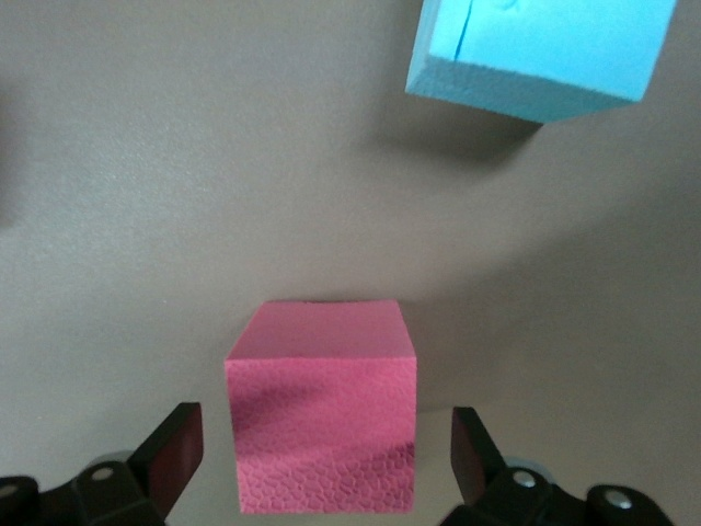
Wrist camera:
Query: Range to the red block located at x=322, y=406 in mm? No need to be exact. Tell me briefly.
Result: Somewhere near 135 millimeters.
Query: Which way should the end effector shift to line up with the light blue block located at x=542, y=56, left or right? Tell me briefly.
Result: Right for the light blue block located at x=542, y=56.
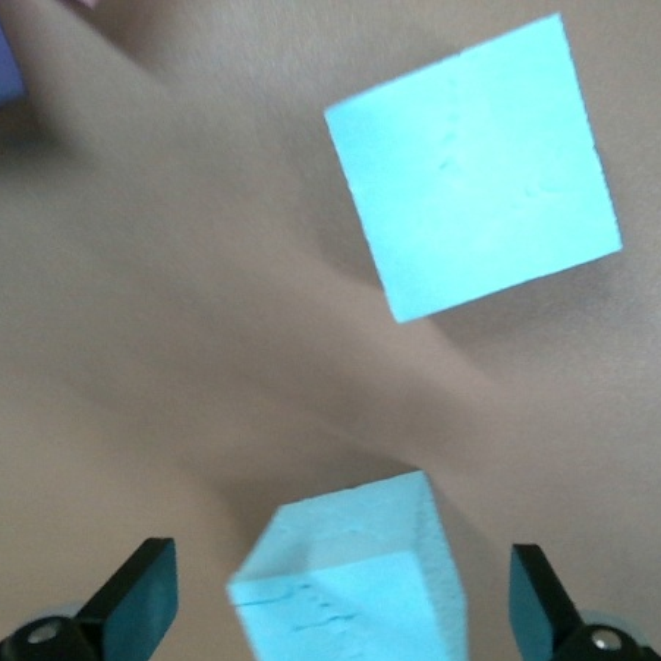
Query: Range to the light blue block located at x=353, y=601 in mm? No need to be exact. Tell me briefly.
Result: Somewhere near 172 millimeters.
